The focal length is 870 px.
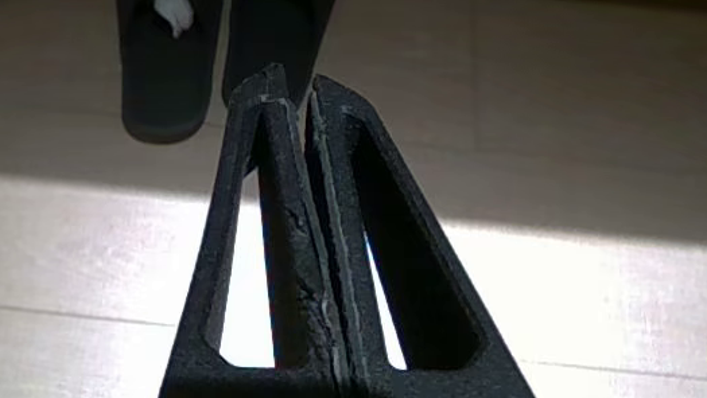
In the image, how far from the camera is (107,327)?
717 mm

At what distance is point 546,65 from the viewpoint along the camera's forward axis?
2.903ft

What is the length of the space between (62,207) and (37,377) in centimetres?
14.9

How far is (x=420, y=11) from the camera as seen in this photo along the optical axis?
0.889 m

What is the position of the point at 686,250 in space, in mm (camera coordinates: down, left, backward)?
(44, -290, -825)

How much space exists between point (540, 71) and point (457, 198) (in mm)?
168

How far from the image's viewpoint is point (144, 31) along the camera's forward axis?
0.808 meters

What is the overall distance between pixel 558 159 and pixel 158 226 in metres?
0.376

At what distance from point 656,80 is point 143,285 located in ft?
1.759

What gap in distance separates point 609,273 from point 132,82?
0.461 m

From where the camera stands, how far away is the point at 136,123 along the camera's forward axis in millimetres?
779

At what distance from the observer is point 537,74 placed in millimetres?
879

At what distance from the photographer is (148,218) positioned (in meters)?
0.760

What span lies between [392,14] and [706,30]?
32.1 cm

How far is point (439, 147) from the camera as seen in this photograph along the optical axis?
2.731ft

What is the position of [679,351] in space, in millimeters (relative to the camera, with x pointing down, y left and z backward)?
(126, -269, -786)

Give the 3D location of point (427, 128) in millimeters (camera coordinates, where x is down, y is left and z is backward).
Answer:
(-68, -66, -838)

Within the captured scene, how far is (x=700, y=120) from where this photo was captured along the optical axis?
884mm
